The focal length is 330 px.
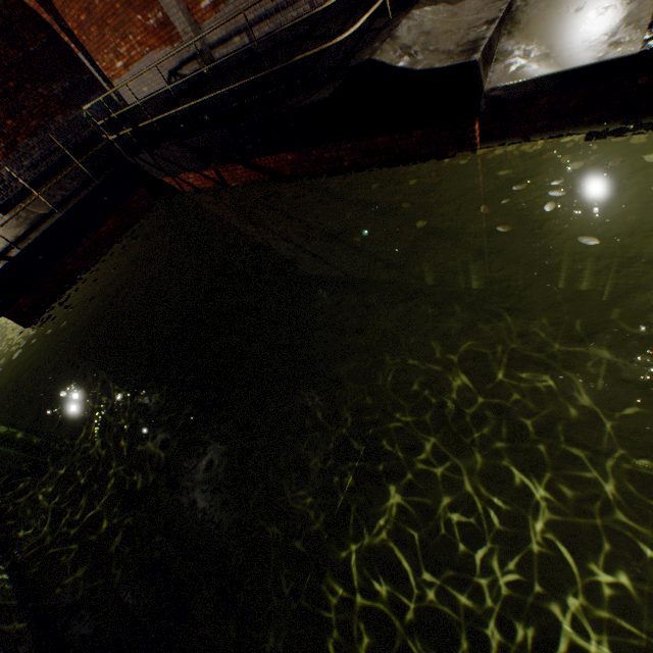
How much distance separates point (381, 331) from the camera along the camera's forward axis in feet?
26.4

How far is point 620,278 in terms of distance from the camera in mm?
5266

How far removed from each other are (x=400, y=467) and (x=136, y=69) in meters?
12.5

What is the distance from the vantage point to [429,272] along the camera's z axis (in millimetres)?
7238

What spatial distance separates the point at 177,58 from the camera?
836 centimetres

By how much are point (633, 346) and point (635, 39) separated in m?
4.40

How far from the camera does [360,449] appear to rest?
6914 millimetres

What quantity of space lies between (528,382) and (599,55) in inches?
191

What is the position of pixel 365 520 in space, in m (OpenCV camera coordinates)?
(0.74, 3.65, 6.13)

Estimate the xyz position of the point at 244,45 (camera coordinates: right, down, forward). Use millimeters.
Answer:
(-1834, -6275, 7289)

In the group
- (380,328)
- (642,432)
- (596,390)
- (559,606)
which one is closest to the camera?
(559,606)

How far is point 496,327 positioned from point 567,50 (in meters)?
4.41

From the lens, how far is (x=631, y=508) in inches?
190

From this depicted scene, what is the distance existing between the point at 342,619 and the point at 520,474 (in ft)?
12.7

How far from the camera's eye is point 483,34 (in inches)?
163

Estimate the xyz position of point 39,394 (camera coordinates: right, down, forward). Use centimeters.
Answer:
(-1213, 287, 1379)

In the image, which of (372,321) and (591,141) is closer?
(591,141)

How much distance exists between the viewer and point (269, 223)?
27.8 ft

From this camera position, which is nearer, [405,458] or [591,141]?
[591,141]

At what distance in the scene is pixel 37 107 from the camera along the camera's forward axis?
9039 millimetres

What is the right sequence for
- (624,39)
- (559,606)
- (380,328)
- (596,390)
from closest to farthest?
(624,39) < (559,606) < (596,390) < (380,328)

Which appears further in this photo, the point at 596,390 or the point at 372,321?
the point at 372,321

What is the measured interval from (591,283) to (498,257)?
5.19 feet
